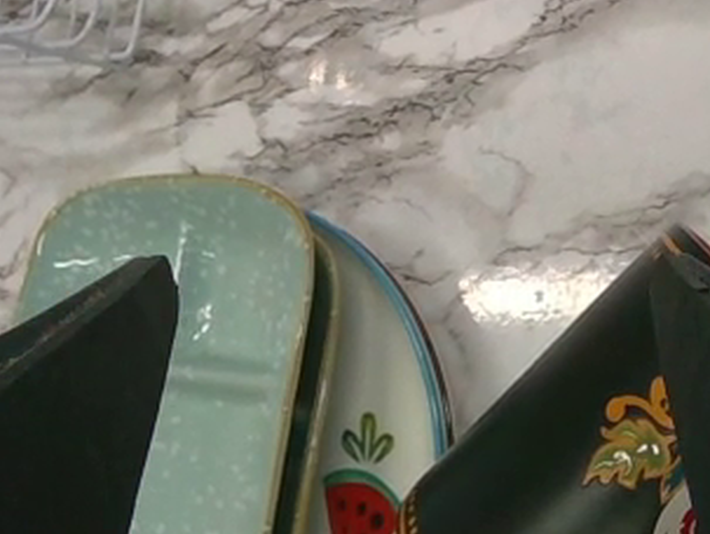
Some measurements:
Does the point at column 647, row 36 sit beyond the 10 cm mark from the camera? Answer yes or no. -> yes
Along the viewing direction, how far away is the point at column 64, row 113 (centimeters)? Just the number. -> 47.9
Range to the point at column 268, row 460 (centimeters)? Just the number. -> 31.1
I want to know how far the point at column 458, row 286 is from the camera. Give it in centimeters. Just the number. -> 35.0
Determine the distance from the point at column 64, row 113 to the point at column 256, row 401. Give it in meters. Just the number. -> 0.225
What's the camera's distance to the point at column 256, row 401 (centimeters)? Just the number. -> 33.0
